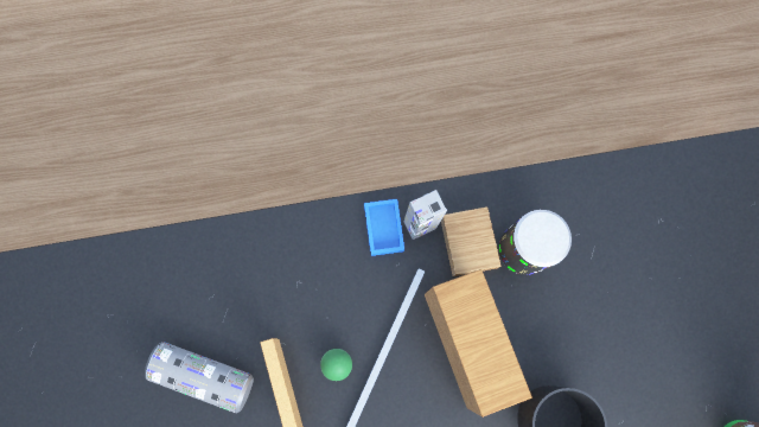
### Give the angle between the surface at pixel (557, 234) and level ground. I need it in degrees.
0

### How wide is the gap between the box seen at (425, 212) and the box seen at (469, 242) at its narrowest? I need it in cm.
1

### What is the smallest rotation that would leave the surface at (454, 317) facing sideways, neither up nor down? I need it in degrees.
90

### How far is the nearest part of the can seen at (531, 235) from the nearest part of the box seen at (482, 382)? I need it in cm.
6

